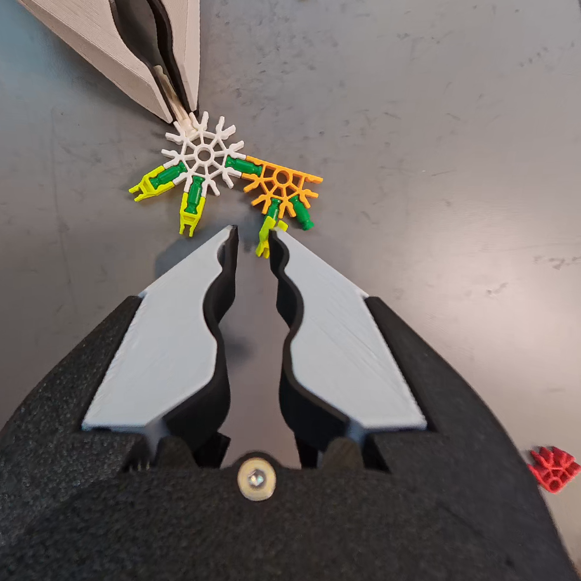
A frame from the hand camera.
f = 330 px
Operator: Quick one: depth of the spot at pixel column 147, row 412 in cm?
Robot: 6.4 centimetres
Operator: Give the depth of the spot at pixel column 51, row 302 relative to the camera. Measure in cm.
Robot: 14.5 centimetres
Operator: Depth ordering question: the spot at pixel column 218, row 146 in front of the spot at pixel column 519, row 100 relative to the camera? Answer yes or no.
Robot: yes
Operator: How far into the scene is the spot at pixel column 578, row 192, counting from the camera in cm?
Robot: 19.5 centimetres
